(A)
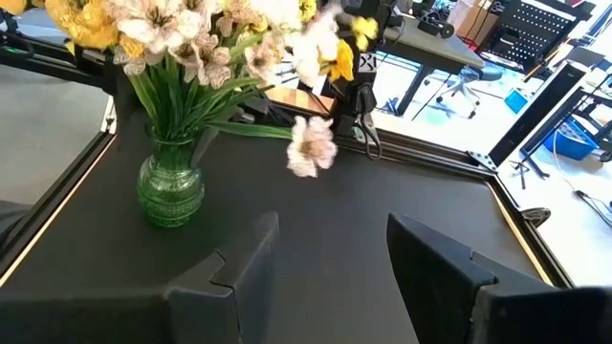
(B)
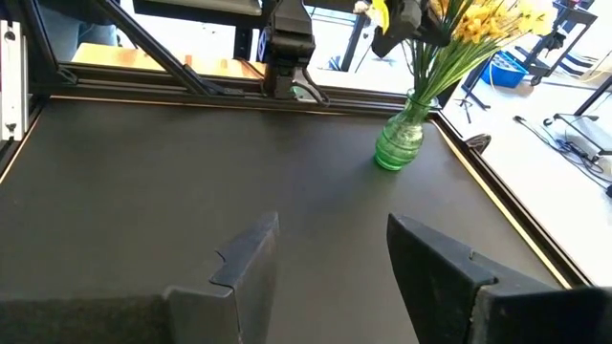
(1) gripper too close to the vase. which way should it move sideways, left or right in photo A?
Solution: Right
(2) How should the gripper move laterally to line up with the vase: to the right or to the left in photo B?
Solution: Right
